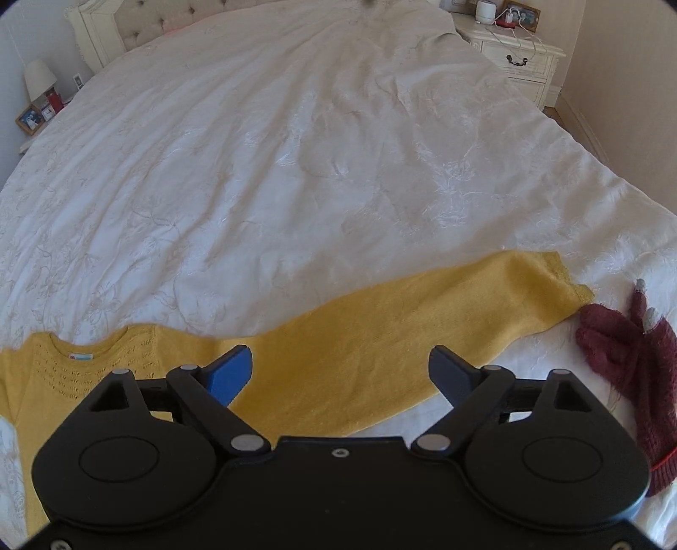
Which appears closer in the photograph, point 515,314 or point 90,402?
point 90,402

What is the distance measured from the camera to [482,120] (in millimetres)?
456

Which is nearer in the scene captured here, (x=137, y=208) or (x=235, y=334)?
(x=235, y=334)

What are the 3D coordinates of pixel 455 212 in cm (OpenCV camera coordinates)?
(13.5, -8.1, 35.7)

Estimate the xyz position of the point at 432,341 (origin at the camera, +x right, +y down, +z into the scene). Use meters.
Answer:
(0.067, 0.047, 0.229)

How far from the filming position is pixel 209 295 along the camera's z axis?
35.2 centimetres

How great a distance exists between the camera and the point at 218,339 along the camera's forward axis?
0.32 metres

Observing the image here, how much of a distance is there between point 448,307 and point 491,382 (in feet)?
0.53

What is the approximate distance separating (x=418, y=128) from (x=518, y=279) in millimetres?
335

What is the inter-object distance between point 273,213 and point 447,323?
0.882 feet

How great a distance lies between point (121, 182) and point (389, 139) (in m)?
0.51

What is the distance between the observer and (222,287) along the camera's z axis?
13.95 inches

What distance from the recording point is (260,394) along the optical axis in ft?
0.90

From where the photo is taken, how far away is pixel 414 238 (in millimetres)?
332

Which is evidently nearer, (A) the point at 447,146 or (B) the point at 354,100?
(A) the point at 447,146

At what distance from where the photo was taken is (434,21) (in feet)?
2.29

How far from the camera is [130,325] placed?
33.7cm
